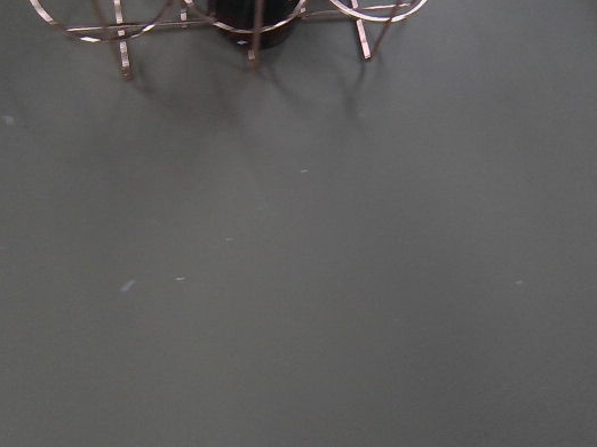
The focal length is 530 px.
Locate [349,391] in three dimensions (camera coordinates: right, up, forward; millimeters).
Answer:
(34, -114, 359)

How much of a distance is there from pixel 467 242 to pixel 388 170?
0.079 m

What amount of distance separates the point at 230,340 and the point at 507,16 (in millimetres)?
340

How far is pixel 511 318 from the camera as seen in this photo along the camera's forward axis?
15.21 inches

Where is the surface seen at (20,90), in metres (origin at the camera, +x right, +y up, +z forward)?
(-0.188, 0.089, 0.362)

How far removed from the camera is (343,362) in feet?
1.188

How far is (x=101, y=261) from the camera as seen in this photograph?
0.350 metres

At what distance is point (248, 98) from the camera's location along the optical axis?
38.6 centimetres

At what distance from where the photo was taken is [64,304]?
341 mm

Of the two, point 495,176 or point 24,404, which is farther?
point 495,176

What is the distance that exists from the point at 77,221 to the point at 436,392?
0.883 feet

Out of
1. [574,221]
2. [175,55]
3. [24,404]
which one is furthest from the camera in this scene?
[574,221]

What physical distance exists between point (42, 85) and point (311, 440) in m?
0.299

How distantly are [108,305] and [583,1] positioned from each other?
1.486 ft

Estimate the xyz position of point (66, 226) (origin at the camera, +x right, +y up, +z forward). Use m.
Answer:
(-0.151, -0.002, 0.350)

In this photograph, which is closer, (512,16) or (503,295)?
(503,295)

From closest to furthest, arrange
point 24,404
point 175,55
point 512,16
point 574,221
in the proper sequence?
point 24,404 < point 175,55 < point 574,221 < point 512,16

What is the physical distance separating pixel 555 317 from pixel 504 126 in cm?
15.1

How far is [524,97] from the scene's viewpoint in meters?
0.422

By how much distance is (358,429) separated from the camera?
356 mm

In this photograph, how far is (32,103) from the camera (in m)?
0.362

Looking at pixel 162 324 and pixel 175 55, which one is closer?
pixel 162 324

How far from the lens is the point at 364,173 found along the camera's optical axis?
389 millimetres
